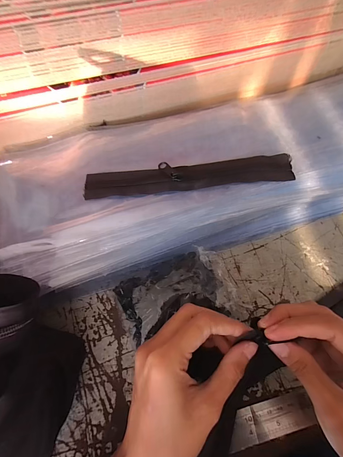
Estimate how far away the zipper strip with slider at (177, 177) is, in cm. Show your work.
Edges: (84, 185), (291, 165)
Physical span ≈ 21.0 cm
Apparent span = √((291 − 84)² + (185 − 165)²) = 208 px
Focal length ≈ 250 px
Depth = focal length × physical span ÷ apparent span = 250 × 21.0 ÷ 208 = 25.2 cm
